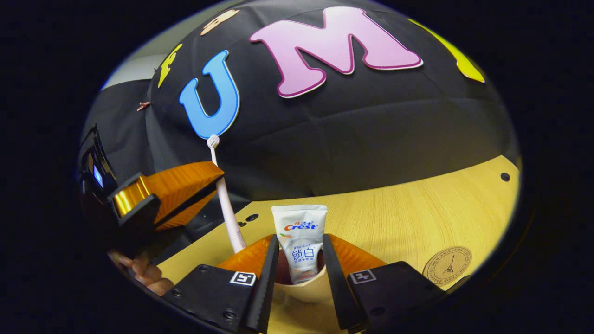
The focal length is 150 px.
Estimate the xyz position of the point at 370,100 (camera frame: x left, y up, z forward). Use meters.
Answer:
(-0.159, 0.175, 0.264)

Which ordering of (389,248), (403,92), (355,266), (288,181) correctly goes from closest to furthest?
(355,266) < (389,248) < (403,92) < (288,181)

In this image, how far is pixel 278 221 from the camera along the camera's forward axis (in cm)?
12.2

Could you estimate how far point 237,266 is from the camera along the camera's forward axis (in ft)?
0.252

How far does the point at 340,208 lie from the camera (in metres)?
0.374

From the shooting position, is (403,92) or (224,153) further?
(224,153)

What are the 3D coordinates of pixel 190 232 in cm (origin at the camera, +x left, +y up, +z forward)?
(67.7, -43.9, 67.9)

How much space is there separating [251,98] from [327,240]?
0.401 m

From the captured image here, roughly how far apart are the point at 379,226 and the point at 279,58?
1.599 feet

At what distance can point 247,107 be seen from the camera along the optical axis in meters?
0.366

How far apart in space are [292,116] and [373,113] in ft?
0.638

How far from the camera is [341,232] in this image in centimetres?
28.1

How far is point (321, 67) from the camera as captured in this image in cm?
25.3

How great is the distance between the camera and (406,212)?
0.245m

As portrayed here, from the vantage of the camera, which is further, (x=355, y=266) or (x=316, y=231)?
(x=316, y=231)

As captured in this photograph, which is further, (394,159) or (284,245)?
(394,159)

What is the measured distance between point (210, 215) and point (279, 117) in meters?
0.700

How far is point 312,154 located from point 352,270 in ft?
1.123

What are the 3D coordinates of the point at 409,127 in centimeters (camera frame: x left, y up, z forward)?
(-26.0, 11.3, 26.0)

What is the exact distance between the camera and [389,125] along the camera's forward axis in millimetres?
278

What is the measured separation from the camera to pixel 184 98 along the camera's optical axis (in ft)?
1.313

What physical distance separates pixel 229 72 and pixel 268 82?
0.149 meters

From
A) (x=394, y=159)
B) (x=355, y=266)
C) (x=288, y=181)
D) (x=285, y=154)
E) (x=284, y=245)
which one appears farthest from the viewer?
(x=288, y=181)
